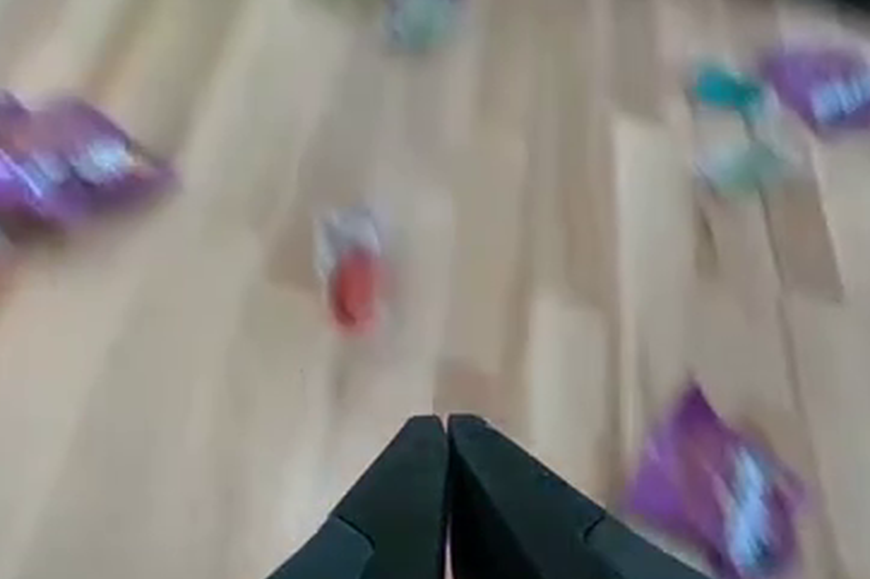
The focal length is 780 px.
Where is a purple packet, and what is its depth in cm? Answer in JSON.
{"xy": [714, 491], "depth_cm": 32.8}
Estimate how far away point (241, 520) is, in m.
0.286
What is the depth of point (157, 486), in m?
0.286
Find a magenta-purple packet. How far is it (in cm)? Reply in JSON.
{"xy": [832, 85], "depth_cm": 50.3}
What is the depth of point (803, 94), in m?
0.497
